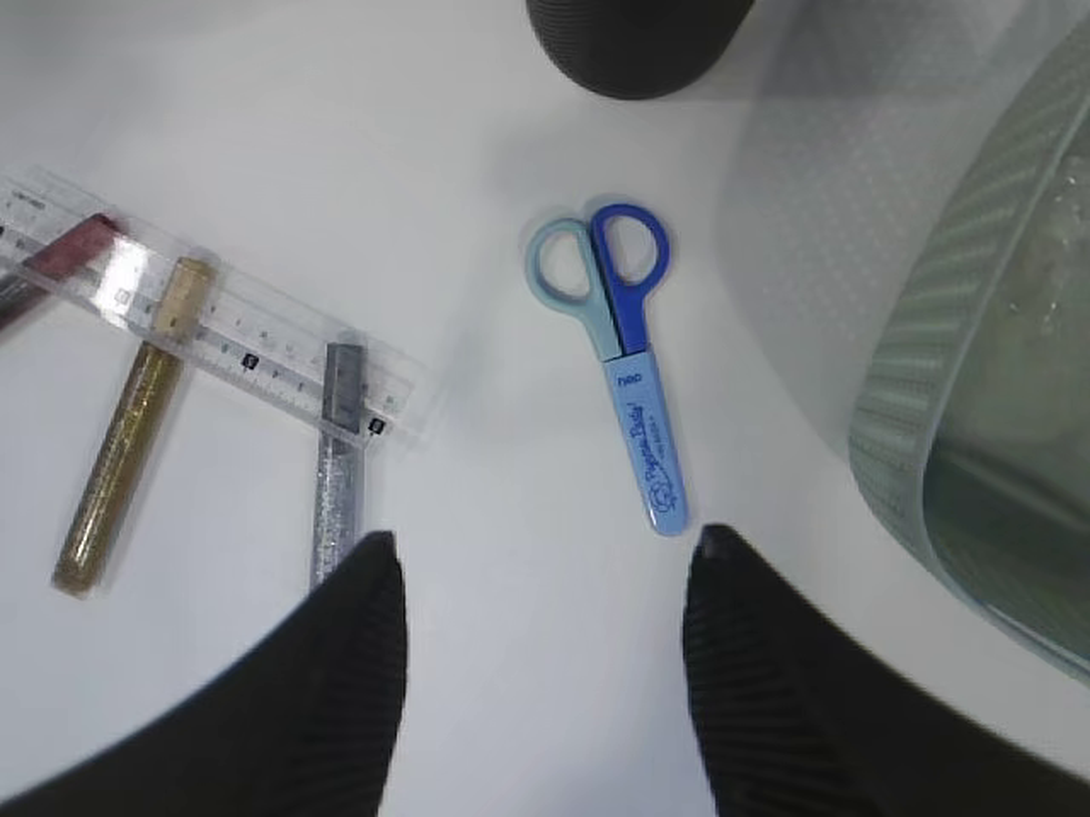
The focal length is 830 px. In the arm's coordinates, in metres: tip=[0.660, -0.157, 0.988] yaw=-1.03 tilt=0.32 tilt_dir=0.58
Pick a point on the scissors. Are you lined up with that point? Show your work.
Scissors: pixel (610, 310)
Where the gripper would land: (536, 392)
Offset right in the picture ≈ 0.027 m
Offset up in the picture ≈ 0.030 m
Picture right, in the arm's axes = (cos(yaw), sin(yaw)) = (cos(-1.03), sin(-1.03)) = (0.515, -0.857)
Picture up, in the arm's axes = (-sin(yaw), cos(yaw)) = (0.857, 0.515)
Move = offset right · picture right + offset up · picture up = 0.027 · (0.515, -0.857) + 0.030 · (0.857, 0.515) = (0.040, -0.008) m
Target = tip + move = (0.660, -0.157) + (0.040, -0.008) = (0.700, -0.165) m
Length of the move = √(0.040² + (-0.008)²) = 0.041 m
Lined up (within 0.02 m)? 0.041 ≥ 0.02, so no
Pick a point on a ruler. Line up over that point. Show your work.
Ruler: pixel (263, 341)
Where the gripper would land: (536, 392)
Offset right in the picture ≈ -0.099 m
Offset up in the picture ≈ 0.020 m
Picture right, in the arm's axes = (cos(yaw), sin(yaw)) = (cos(-1.03), sin(-1.03)) = (0.515, -0.857)
Picture up, in the arm's axes = (-sin(yaw), cos(yaw)) = (0.857, 0.515)
Move = offset right · picture right + offset up · picture up = -0.099 · (0.515, -0.857) + 0.020 · (0.857, 0.515) = (-0.034, 0.095) m
Target = tip + move = (0.660, -0.157) + (-0.034, 0.095) = (0.626, -0.062) m
Length of the move = √((-0.034)² + 0.095²) = 0.101 m
Lined up before moving (within 0.02 m)? 0.101 ≥ 0.02, so no
